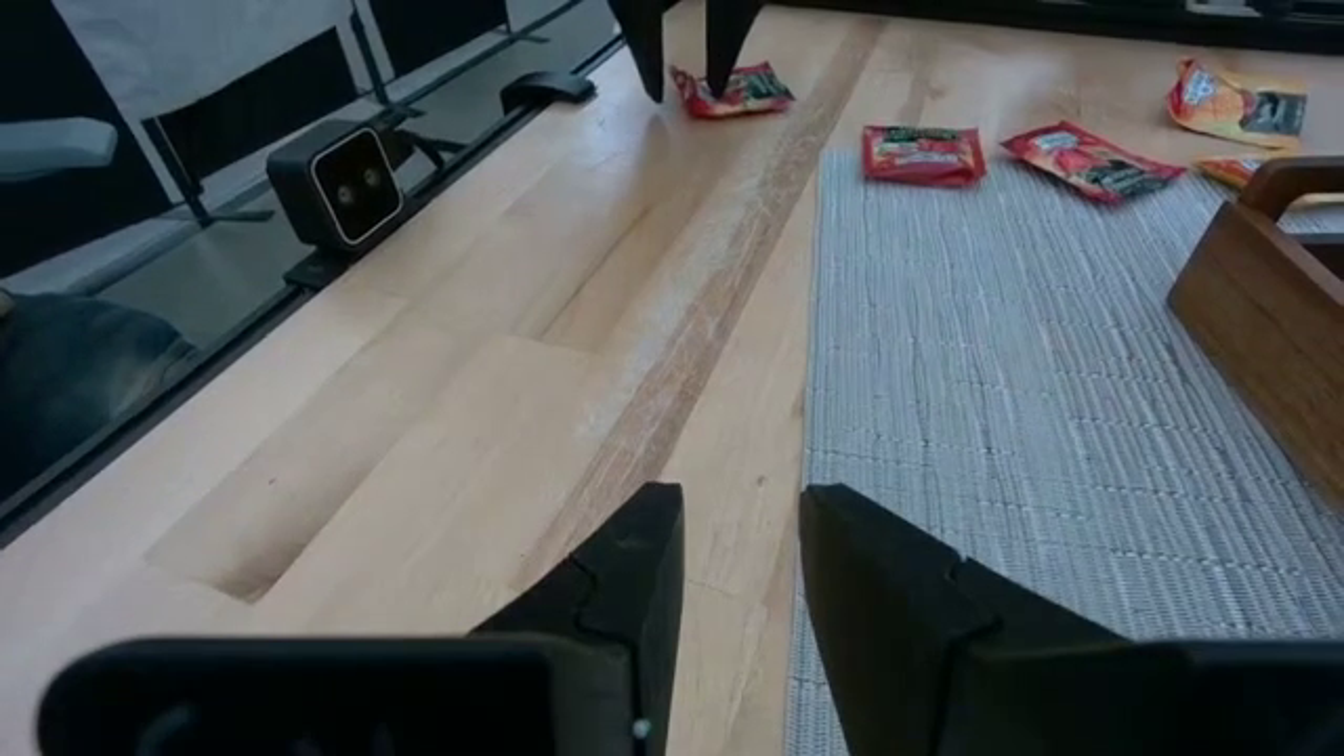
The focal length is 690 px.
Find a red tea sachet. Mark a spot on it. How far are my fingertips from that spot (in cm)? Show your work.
Where the fingertips would meet: at (741, 498), depth ≈ 10.9 cm
Red tea sachet: at (759, 93), depth ≈ 44.5 cm
Ahead = object depth - fingertip depth = 44.5 - 10.9 = 33.6 cm
Right of the fingertips ≈ 4.4 cm
Down from the fingertips ≈ -20.7 cm
Straight-line distance = √(ahead² + right² + down²) = √(33.6² + 4.4² + (-20.7)²) = 39.7 cm
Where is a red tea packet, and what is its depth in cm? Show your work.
Position in the image: (1061, 148)
Opposite edges: (1019, 135), (1153, 190)
Apparent span = √((1153 - 1019)² + (190 - 135)²) = 145 px
True span ≈ 7.4 cm
Depth = focal length · true span / apparent span = 690 · 7.4 / 145 = 35.2 cm
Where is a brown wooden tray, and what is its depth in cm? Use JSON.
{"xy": [1256, 290], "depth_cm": 24.5}
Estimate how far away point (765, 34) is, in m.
0.535
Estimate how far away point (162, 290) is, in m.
1.750
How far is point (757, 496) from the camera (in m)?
0.226
